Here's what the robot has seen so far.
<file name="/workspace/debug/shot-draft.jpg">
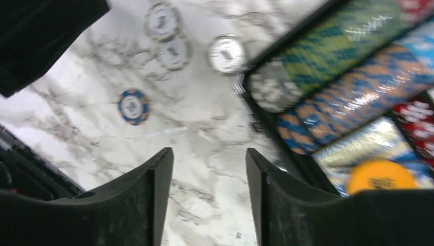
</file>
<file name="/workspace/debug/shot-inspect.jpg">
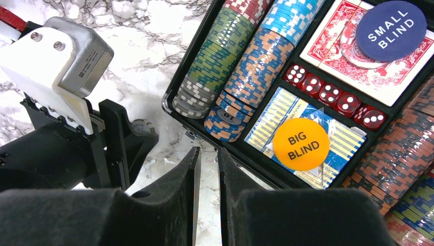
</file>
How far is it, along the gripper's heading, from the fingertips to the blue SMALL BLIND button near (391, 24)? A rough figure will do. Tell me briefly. Approx. 4in.
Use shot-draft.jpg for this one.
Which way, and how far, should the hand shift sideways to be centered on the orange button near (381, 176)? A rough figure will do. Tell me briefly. Looks like 5in right.
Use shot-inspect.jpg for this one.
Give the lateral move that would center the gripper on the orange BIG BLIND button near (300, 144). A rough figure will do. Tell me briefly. Maybe 3in right.
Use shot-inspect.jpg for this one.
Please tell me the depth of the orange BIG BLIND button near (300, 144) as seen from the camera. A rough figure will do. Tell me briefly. It's about 8in away.
